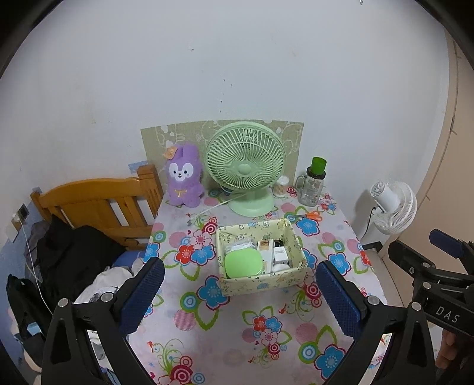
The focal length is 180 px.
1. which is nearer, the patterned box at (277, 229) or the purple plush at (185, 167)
The patterned box is nearer the lens.
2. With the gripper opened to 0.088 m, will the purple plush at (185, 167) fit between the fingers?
No
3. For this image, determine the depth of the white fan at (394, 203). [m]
The camera is 0.645 m from the white fan at (394, 203).
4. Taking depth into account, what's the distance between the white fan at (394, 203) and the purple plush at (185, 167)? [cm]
94.7 cm or so.
